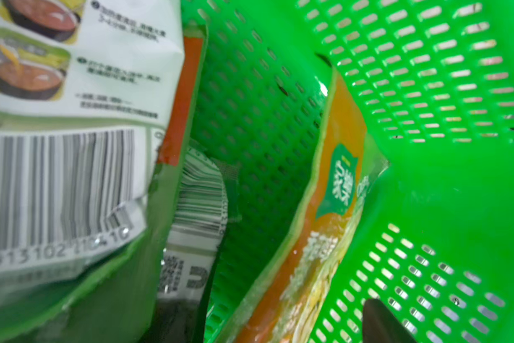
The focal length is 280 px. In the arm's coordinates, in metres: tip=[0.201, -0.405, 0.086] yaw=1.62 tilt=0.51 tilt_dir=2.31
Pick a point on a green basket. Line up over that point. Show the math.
Green basket: pixel (488, 173)
Spot straight below the gripper: (275, 316)
Gap right in the image ≈ 0.124 m
Gap up in the image ≈ 0.033 m
Image right, in the arm's axes = (cos(yaw), sin(yaw)) = (cos(1.62), sin(1.62)) = (-0.049, 0.999)
Image up, in the arm's axes = (-sin(yaw), cos(yaw)) = (-0.999, -0.049)
Move = gap right × image right + gap up × image up = 0.124 × (-0.049, 0.999) + 0.033 × (-0.999, -0.049) = (-0.039, 0.122) m
Target = tip + move = (0.201, -0.405) + (-0.039, 0.122) = (0.162, -0.283) m
Distance to move = √((-0.039)² + 0.122²) = 0.128 m
Lined up already (within 0.02 m)? 0.128 ≥ 0.02, so no
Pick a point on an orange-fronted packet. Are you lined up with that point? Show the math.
Orange-fronted packet: pixel (317, 242)
Spot straight below the gripper: (275, 316)
Gap right in the image ≈ 0.013 m
Gap up in the image ≈ 0.024 m
Image right, in the arm's axes = (cos(yaw), sin(yaw)) = (cos(1.62), sin(1.62)) = (-0.049, 0.999)
Image up, in the arm's axes = (-sin(yaw), cos(yaw)) = (-0.999, -0.049)
Move = gap right × image right + gap up × image up = 0.013 × (-0.049, 0.999) + 0.024 × (-0.999, -0.049) = (-0.025, 0.012) m
Target = tip + move = (0.201, -0.405) + (-0.025, 0.012) = (0.176, -0.393) m
Distance to move = √((-0.025)² + 0.012²) = 0.028 m
Lined up (within 0.02 m)? 0.028 ≥ 0.02, so no
